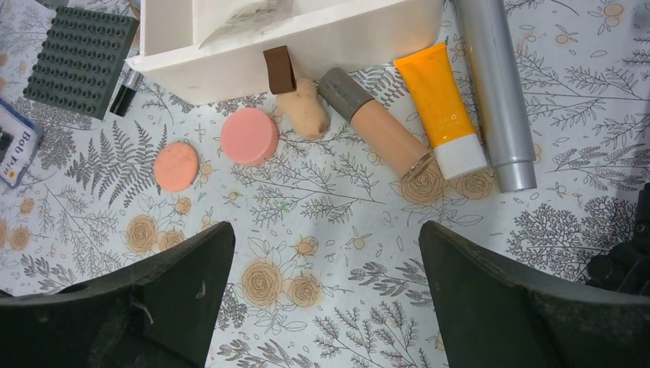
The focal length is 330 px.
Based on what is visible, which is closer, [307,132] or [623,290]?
[623,290]

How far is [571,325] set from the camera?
2.22 inches

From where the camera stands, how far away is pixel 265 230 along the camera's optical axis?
31.1 centimetres

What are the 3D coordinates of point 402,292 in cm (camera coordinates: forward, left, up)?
(27.1, -6.0, -8.6)

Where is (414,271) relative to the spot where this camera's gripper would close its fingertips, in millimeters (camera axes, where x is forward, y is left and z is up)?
(122, -71, -50)

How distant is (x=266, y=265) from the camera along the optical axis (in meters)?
0.305

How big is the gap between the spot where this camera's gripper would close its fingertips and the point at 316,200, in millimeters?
154

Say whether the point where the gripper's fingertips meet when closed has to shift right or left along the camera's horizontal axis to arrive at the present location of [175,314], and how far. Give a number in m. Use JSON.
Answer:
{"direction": "left", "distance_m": 0.042}

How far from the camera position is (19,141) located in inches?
16.33

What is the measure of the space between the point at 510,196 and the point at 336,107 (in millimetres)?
159

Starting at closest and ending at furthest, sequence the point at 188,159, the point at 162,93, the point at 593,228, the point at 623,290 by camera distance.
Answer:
the point at 623,290 < the point at 593,228 < the point at 188,159 < the point at 162,93

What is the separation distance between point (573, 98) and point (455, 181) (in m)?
0.112

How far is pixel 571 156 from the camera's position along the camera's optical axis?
0.838 feet

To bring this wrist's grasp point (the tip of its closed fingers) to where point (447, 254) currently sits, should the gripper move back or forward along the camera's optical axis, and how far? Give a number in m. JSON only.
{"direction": "back", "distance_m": 0.034}

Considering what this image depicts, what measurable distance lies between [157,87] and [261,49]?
0.177 metres

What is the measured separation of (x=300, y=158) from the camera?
1.028 ft

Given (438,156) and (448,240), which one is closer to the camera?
(448,240)

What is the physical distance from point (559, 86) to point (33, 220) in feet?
1.850

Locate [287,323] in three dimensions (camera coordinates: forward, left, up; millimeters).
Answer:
(292, 36, -119)

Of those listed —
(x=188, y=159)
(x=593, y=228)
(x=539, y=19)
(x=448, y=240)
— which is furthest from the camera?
(x=188, y=159)

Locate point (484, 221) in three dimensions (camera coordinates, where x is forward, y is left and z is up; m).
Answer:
(0.264, -0.125, -0.027)

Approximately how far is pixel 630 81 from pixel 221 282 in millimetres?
324

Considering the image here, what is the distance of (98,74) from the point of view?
387 mm

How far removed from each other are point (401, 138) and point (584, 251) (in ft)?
0.521

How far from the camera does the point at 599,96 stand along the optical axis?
257mm

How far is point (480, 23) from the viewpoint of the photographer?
0.258 m
